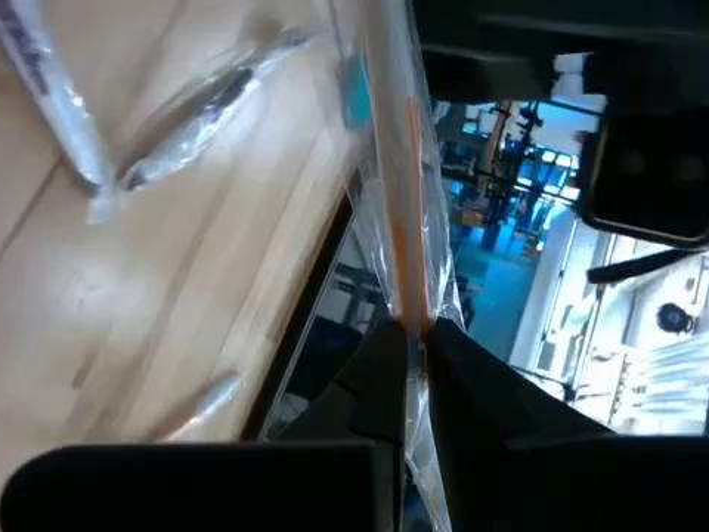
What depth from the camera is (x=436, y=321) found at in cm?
10.3

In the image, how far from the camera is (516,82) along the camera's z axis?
0.473 feet

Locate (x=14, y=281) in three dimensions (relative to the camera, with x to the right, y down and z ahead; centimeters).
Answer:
(-14.5, 0.7, 21.2)

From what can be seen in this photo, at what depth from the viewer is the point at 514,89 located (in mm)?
149

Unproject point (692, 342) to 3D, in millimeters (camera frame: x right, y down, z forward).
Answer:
(2347, 530, 3214)

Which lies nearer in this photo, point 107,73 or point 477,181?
point 107,73

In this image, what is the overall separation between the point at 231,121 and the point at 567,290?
3.856 meters

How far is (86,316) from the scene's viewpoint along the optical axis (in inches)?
10.15

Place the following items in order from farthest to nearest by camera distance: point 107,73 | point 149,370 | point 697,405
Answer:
point 697,405 → point 149,370 → point 107,73

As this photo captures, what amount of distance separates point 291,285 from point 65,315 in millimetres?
286

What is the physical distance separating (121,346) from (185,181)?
10.6cm

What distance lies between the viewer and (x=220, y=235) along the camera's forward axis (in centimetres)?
35.7

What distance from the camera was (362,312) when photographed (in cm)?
328.1

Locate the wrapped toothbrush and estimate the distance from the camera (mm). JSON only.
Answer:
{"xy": [408, 296], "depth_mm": 99}

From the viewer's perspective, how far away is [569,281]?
12.221 ft

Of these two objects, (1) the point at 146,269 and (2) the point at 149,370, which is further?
(2) the point at 149,370

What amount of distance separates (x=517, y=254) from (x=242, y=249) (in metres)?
3.660

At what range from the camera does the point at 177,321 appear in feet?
1.111
